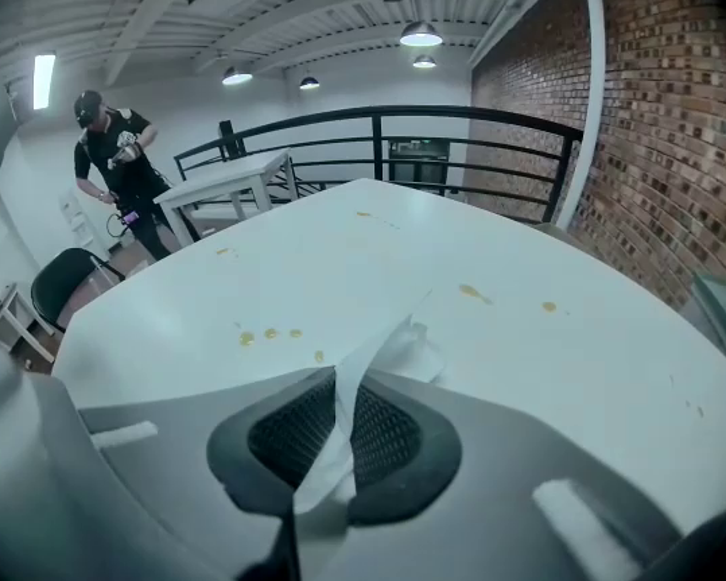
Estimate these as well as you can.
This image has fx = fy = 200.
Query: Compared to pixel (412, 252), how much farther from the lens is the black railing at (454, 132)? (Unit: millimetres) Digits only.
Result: 3923
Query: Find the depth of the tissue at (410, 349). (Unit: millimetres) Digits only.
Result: 110
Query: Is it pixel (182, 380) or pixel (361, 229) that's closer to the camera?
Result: pixel (182, 380)
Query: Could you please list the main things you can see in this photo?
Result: I can see white tables with spills on the nearest one, a tissue in a gripper, a dark chair, a person in a cap, a black railing, hanging lamps and a brick wall.
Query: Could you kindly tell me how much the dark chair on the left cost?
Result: Sorry, I can't tell from the photo.
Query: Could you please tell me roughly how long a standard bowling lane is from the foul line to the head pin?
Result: It is about 18.3 metres, or 60 feet, long.
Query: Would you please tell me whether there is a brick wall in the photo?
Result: Yes, there is a brick wall on the right side.
